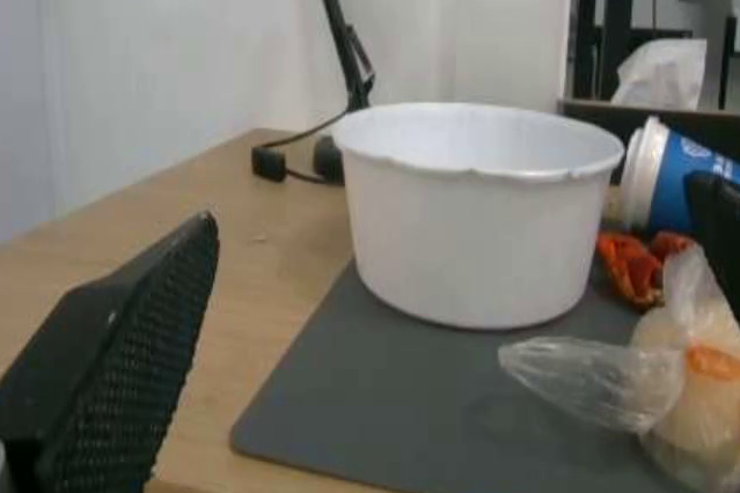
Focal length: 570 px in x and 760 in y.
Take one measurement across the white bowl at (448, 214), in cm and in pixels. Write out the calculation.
True size: about 17.9 cm
Edge pixels: (348, 204), (596, 229)
Apparent size = sqrt((596 - 348)^2 + (229 - 204)^2) = 249 px
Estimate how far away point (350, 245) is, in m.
0.53
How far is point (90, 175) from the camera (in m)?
1.05
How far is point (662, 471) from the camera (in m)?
0.28
